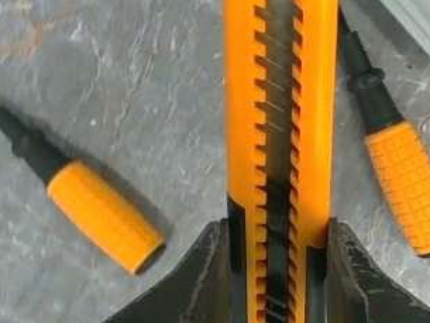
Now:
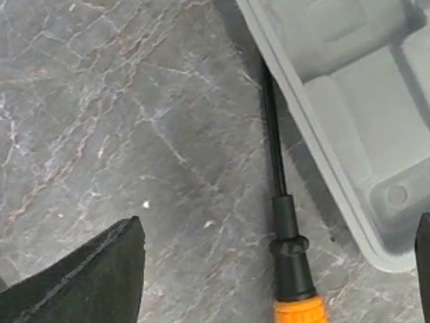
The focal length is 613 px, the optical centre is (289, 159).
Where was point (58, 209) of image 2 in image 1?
[152, 105]
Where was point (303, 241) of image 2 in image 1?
[378, 73]
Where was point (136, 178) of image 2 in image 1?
[210, 58]
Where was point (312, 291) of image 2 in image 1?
[399, 117]
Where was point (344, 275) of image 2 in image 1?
out of view
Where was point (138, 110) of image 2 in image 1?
out of view
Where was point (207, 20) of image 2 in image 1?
out of view
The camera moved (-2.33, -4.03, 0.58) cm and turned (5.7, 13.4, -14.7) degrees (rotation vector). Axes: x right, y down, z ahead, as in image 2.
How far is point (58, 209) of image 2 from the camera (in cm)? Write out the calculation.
In image 1: (152, 105)
Lens distortion: small
Corrected for the turn = (152, 105) rotated by (-5.7, -13.4, 14.7) degrees = (6, 109)
Disparity in y = 109 - 209 = -100 px
Pixels from centre = 109 - 159 = -50 px
Depth = (focal length * move down - pixels from centre * move ahead) / disparity = (613 * (-4.03) - (-50) * 0.58) / (-100) = (-2470.39 - (-29)) / (-100) = -2441.39 / (-100) = 24.4 cm
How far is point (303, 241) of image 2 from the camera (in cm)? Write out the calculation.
In image 1: (378, 73)
Lens distortion: small
Corrected for the turn = (378, 73) rotated by (-5.7, -13.4, 14.7) degrees = (246, 141)
Disparity in y = 141 - 241 = -100 px
Pixels from centre = 141 - 159 = -18 px
Depth = (focal length * move down - pixels from centre * move ahead) / disparity = (613 * (-4.03) - (-18) * 0.58) / (-100) = (-2470.39 - (-10.44)) / (-100) = -2459.95 / (-100) = 24.6 cm
